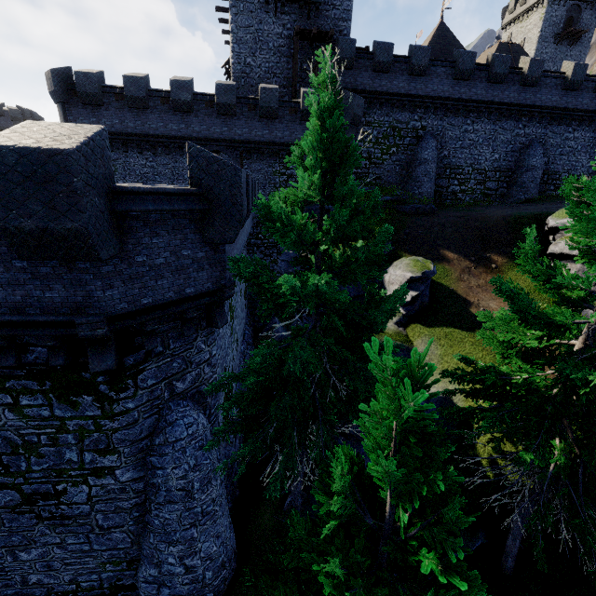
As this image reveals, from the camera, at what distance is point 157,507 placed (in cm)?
859

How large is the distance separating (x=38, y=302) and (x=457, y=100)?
104ft

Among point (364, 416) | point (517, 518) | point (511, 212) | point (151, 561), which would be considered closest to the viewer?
point (364, 416)

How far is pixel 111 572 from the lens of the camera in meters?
9.43

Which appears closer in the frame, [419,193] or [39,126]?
[39,126]

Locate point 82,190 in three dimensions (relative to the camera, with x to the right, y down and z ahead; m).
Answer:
(-3.42, -1.71, 4.73)

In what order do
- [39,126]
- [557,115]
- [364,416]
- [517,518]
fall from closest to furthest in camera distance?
1. [364,416]
2. [39,126]
3. [517,518]
4. [557,115]

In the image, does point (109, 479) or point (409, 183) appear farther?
point (409, 183)

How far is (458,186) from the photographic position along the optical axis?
28.2 metres

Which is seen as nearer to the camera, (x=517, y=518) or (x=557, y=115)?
(x=517, y=518)

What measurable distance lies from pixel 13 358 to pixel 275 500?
965 centimetres

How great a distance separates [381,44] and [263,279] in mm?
25588

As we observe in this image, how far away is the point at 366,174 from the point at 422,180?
192 inches

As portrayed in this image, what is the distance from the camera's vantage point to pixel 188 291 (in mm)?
7543

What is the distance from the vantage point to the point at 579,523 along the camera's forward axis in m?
5.98

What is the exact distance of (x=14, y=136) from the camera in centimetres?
467

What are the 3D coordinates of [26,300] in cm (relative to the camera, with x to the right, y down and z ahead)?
(-534, 5, 586)

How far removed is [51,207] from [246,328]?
62.5 ft

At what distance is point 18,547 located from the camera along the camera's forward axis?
866cm

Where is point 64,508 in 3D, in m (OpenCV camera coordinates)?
(-6.53, 5.91, 8.34)

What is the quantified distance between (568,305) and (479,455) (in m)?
5.80

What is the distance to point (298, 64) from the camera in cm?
2511

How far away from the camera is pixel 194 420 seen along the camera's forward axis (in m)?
8.63
